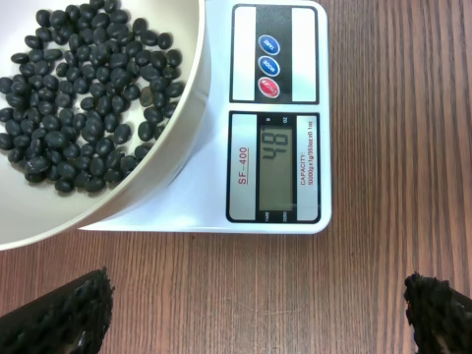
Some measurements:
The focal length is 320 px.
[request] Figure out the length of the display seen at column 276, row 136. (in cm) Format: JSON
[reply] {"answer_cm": 5.2}
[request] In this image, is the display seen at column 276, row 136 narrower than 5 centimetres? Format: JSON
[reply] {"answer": true}
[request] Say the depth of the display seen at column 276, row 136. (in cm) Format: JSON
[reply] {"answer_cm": 19.6}
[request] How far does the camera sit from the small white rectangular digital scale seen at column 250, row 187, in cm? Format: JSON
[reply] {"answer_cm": 19.1}
